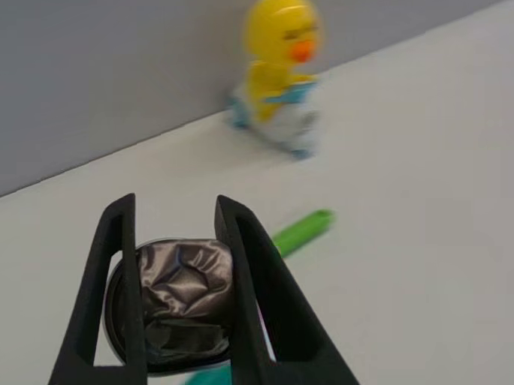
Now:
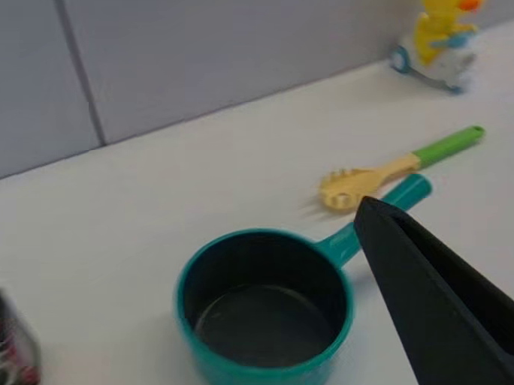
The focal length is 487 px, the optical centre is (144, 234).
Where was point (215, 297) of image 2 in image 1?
out of view
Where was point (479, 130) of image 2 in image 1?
[327, 215]
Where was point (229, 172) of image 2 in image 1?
[19, 289]
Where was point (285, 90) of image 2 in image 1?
[101, 158]
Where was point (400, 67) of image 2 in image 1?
[238, 123]
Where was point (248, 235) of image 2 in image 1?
out of view
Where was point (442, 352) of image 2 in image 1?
on the gripper
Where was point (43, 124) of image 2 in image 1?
out of view
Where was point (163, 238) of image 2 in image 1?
out of view
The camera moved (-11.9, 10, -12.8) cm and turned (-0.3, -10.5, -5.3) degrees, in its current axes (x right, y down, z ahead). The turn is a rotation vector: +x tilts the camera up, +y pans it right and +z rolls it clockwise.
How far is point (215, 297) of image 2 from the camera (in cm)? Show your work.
In image 1: out of view, so can't triangulate
Depth ≈ 38.5 cm
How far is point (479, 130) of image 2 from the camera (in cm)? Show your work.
In image 1: (327, 215)
Lens distortion: small
Corrected for the turn = (327, 215) rotated by (0.3, 10.5, 5.3) degrees = (439, 234)
Parallax in y = 234 - 130 = 104 px
Pixels from centre = 234 - 234 = 0 px
Depth = (focal length · move down - pixels from centre · move ahead) / parallax = (487 · 10 - 0 · (-12.8)) / 104 = (4870 - 0) / 104 = 4870 / 104 = 46.8 cm
